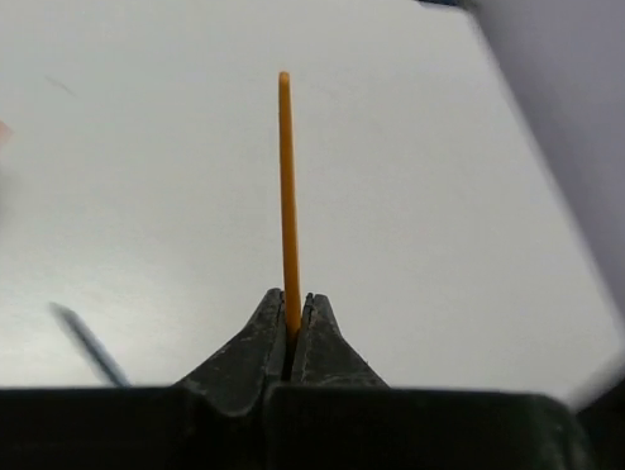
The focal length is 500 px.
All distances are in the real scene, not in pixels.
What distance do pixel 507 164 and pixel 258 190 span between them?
37.0 cm

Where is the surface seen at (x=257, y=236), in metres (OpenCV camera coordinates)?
(-0.048, 0.001, 0.438)

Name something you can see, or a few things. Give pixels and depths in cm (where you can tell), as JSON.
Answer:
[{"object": "table", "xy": [454, 194], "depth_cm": 58.2}, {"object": "orange utensil", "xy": [287, 194]}]

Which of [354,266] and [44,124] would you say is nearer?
[44,124]

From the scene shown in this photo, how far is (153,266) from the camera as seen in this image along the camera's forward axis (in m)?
0.385

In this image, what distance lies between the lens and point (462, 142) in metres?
0.626

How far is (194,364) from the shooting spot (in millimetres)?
372

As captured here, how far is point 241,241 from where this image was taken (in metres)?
0.429

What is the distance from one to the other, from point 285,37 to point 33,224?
33.1 cm

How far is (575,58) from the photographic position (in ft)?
2.321

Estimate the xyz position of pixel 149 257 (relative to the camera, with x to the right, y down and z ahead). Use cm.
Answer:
(-12.6, 1.8, 38.7)

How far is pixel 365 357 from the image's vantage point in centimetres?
44.2

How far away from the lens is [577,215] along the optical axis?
2.408 feet

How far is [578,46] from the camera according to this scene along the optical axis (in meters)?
0.700

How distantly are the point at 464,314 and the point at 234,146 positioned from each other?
0.290m

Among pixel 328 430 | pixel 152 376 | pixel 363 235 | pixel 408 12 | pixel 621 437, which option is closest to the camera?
pixel 328 430

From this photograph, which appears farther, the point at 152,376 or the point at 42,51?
the point at 42,51

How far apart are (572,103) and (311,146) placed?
44.7 cm
